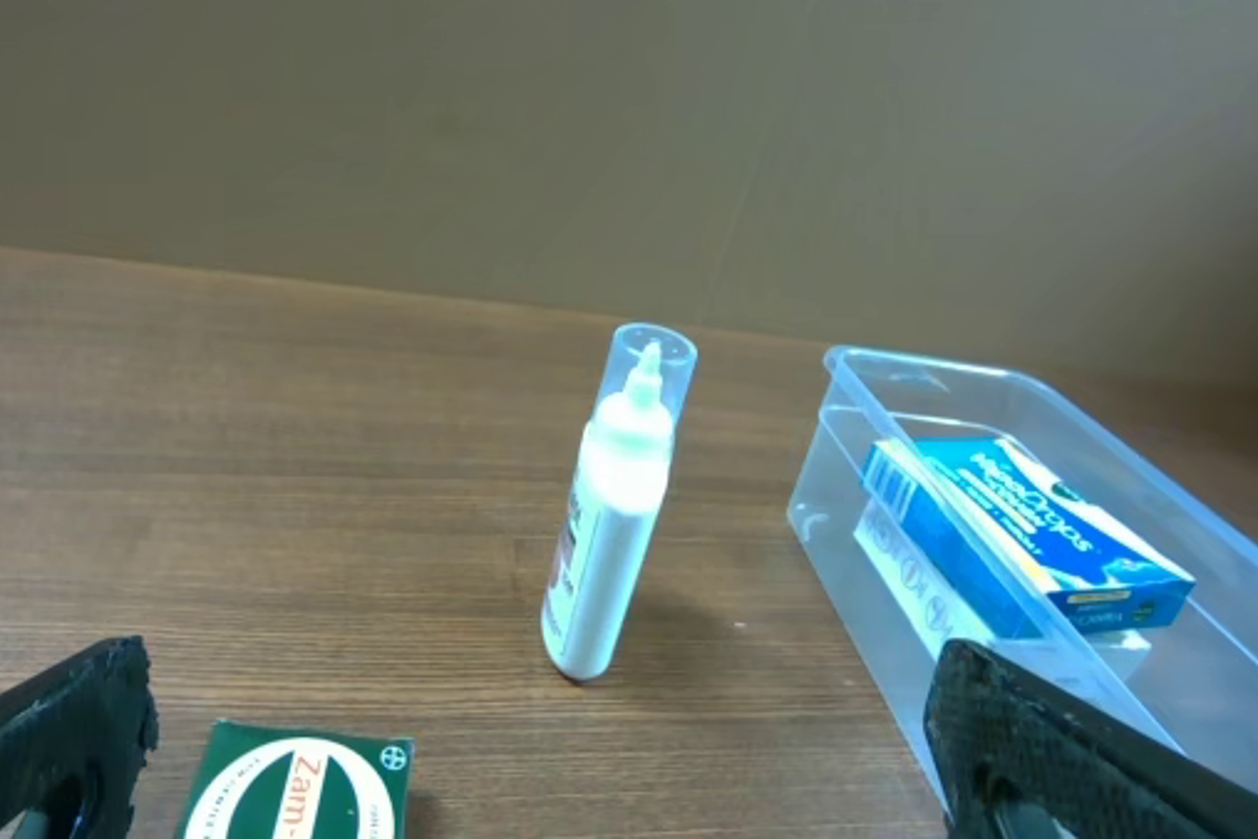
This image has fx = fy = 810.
Q1. Where should a robot be, left or right of the green pack, to push it away from the side edge of the picture it's nearest?
1) right 2) left
A1. 2

Q2. If the image is covered over from the top downward, is the green pack hidden before the white bottle at column 629, row 438?
1) yes 2) no
A2. 2

Q3. In OpenGL-style texture coordinates with v = 0 at the bottom of the image, which has the greater v, the green pack or the white bottle at column 629, row 438?
1) the green pack 2) the white bottle
A3. 2

Q4. If the image centre were the origin and the x-axis pointed right, would the container at column 1219, row 681's x value be positive or negative?
1) negative 2) positive
A4. 2

Q5. Were the white bottle at column 629, row 438 swapped with the green pack, would the white bottle at column 629, row 438 move toward the right side of the frame?
1) yes 2) no
A5. 2

